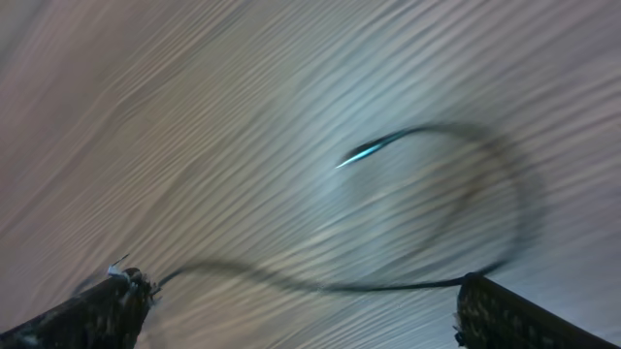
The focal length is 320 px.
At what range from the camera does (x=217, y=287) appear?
0.322 m

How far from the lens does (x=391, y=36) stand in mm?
244

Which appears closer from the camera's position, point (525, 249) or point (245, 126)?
point (525, 249)

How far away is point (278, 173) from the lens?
286 millimetres

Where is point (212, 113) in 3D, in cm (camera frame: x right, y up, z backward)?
(-9.1, 5.6, -30.0)

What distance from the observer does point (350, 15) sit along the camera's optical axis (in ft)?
0.826

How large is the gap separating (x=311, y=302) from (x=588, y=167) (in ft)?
0.785

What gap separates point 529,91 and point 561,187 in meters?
0.072

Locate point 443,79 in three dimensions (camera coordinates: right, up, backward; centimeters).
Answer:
(10.3, 7.0, -23.7)

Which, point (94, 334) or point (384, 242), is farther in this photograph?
point (384, 242)

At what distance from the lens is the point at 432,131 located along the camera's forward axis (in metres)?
0.243

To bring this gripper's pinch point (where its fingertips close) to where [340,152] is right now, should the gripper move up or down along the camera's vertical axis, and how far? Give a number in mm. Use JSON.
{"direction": "up", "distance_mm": 52}

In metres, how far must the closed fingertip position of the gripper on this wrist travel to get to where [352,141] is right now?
0.183

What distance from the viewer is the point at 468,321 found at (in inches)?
3.55

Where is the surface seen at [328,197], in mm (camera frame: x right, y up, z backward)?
(18, -21, -275)

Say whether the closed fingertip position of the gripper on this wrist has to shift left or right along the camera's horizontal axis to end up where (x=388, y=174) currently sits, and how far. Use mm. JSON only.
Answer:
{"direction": "right", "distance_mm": 66}

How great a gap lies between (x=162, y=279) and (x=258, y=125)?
20.5 cm

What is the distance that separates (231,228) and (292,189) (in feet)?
0.251

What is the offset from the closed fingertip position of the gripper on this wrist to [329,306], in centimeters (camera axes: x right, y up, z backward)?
(2.0, -8.7, -19.1)

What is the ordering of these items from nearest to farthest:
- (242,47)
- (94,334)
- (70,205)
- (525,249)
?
(94,334) < (525,249) < (242,47) < (70,205)

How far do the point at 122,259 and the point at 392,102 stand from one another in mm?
337

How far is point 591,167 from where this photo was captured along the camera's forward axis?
0.215 m

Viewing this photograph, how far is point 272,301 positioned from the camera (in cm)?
30.4

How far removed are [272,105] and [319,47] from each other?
6.3 cm

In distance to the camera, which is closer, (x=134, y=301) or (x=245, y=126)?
(x=134, y=301)

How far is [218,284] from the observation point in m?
0.321

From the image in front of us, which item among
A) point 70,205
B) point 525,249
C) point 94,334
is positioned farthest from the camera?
point 70,205
